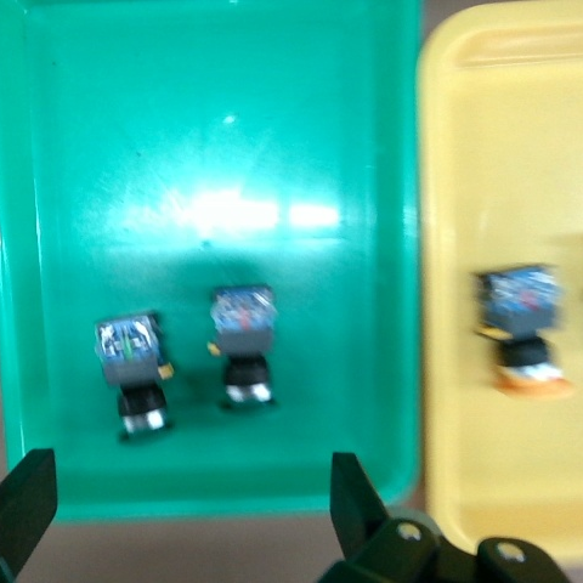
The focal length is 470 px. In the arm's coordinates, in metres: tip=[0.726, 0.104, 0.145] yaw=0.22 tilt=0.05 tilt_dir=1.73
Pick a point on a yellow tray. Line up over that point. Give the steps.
Yellow tray: at (519, 73)
Going straight down, the gripper lands at: (209, 371)
Gap right in the image: about 0.194 m
Gap up in the image: about 0.185 m
Image right, in the arm's axes = (cos(yaw), sin(yaw)) = (cos(0.22), sin(0.22)) = (0.976, 0.218)
Image up, in the arm's axes = (-sin(yaw), cos(yaw)) = (-0.218, 0.976)
Move = gap right * image right + gap up * image up = 0.194 * (0.976, 0.218) + 0.185 * (-0.218, 0.976) = (0.149, 0.223) m
Target = tip + move = (0.726, 0.104) + (0.149, 0.223) = (0.875, 0.327) m
Length of the move = sqrt(0.149^2 + 0.223^2) = 0.268 m
Already lined up (within 0.02 m)? 0.268 >= 0.02, so no
